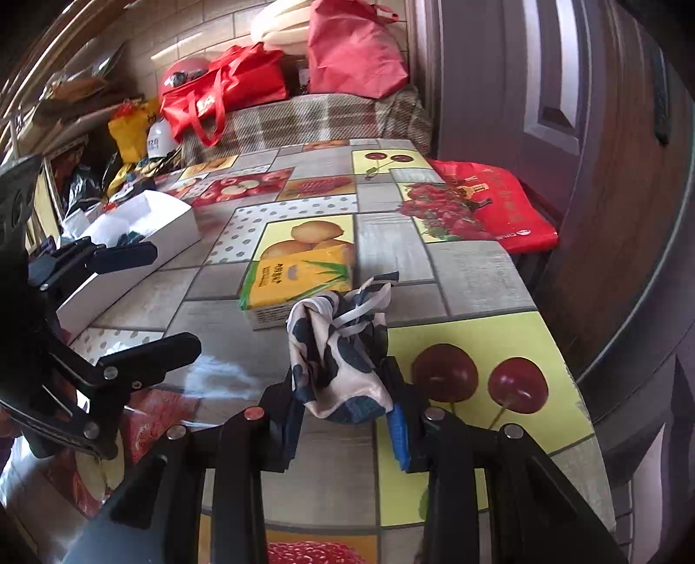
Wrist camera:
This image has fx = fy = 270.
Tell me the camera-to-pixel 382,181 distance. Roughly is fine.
The depth is 14 inches.
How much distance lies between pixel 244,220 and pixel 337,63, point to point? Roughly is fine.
Just about 20 inches.
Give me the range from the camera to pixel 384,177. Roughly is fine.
That's 14 inches.
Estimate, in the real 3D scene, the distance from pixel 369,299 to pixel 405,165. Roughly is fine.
About 15 inches apart.
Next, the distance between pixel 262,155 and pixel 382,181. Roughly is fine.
13 inches
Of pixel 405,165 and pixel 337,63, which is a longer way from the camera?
Pixel 337,63, by depth.
